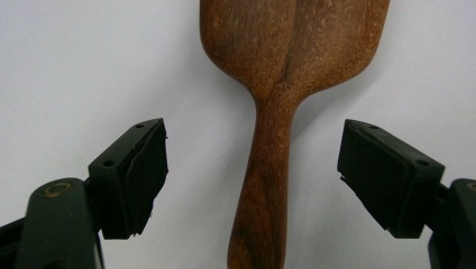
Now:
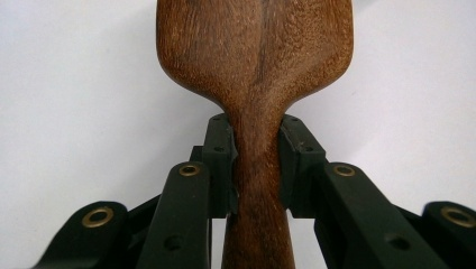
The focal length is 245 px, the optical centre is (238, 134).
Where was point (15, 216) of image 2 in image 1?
[59, 145]
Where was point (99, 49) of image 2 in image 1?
out of view
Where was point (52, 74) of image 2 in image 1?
out of view
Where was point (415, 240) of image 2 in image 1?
on the gripper
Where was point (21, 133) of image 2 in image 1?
[35, 60]
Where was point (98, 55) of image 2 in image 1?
out of view
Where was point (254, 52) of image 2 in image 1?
moved
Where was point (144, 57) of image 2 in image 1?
out of view
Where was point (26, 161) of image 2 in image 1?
[50, 90]
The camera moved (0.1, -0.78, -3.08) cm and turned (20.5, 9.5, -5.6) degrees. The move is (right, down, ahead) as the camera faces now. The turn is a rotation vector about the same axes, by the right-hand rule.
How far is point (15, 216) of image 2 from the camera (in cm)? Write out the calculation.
In image 1: (59, 145)
Lens distortion: small
Without the rotation = (59, 145) rotated by (-20.5, -9.5, 5.6) degrees = (-37, 223)
Shift in x = -37 − 15 = -52 px
Pixels from centre = -37 − 238 = -275 px
Depth = (focal length × move right − pixels from centre × move ahead) ÷ shift = (245 × 0.1 − (-275) × (-3.08)) ÷ (-52) = (24.5 − 847) ÷ (-52) = -822.5 ÷ (-52) = 15.8 cm
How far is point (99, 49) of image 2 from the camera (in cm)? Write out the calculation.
In image 1: out of view, so can't triangulate
Estimated depth ≈ 20.6 cm
